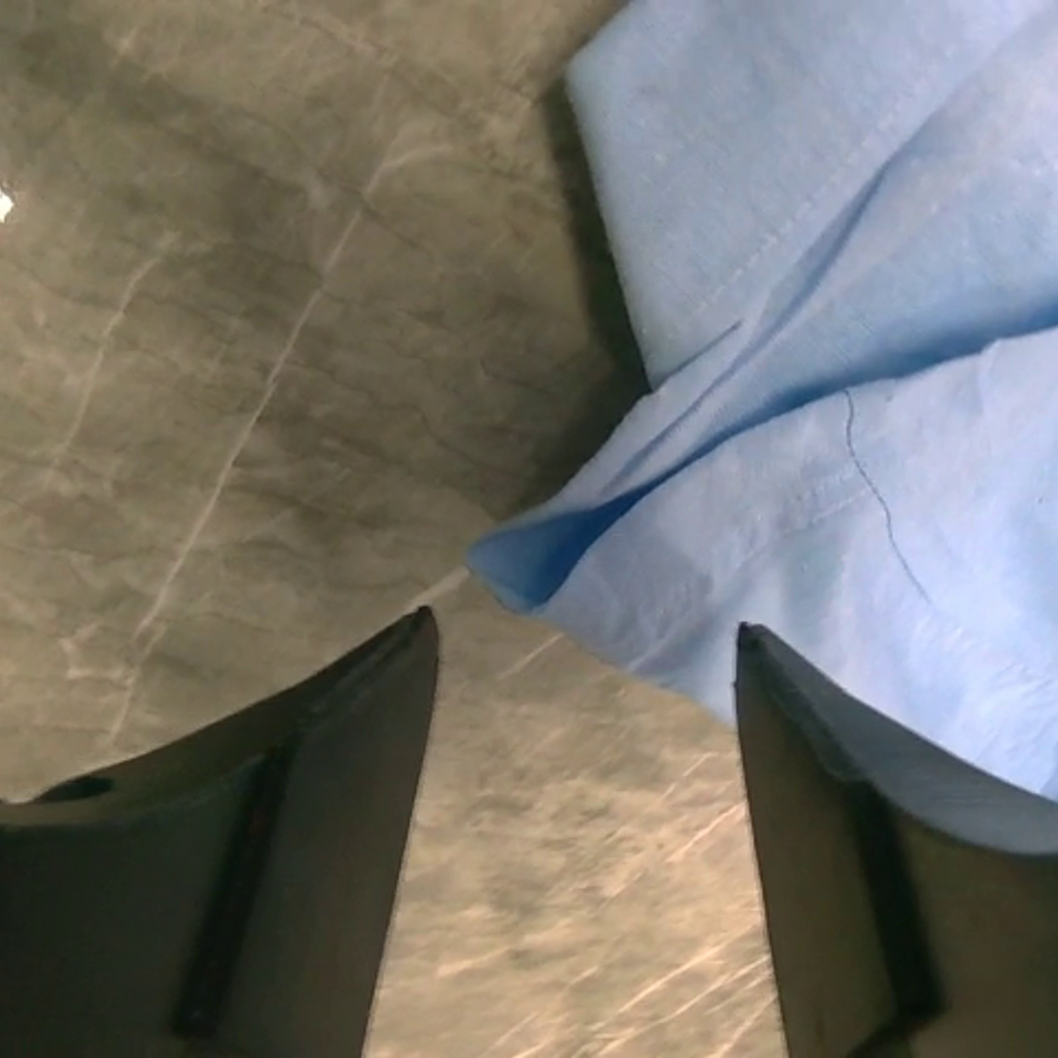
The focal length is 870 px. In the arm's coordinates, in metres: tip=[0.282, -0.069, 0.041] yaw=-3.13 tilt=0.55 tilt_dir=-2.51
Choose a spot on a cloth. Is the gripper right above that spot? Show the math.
Cloth: at (977, 296)
Where the gripper would land: (571, 618)
Offset right in the picture ≈ 0.090 m
Offset up in the picture ≈ 0.045 m
Picture right, in the arm's axes = (cos(yaw), sin(yaw)) = (cos(-3.13), sin(-3.13)) = (-1.000, -0.012)
Picture up, in the arm's axes = (-sin(yaw), cos(yaw)) = (0.012, -1.000)
Move = offset right × picture right + offset up × picture up = 0.090 × (-1.000, -0.012) + 0.045 × (0.012, -1.000) = (-0.089, -0.046) m
New position = tip + move = (0.282, -0.069) + (-0.089, -0.046) = (0.193, -0.115) m
Distance to move = √((-0.089)² + (-0.046)²) = 0.100 m
Lined up (within 0.02 m)? 0.100 ≥ 0.02, so no
